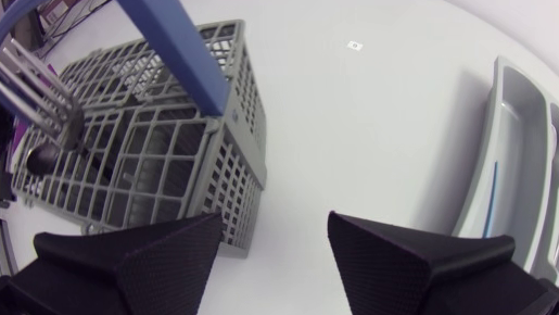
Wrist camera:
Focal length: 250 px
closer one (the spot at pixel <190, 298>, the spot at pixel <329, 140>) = The spot at pixel <190, 298>.
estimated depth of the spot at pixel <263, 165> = 20.5cm.
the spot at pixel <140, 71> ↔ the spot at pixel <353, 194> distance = 19.4cm.
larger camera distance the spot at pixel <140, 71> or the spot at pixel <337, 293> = The spot at pixel <337, 293>.
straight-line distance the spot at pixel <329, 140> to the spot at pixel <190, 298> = 19.0cm.
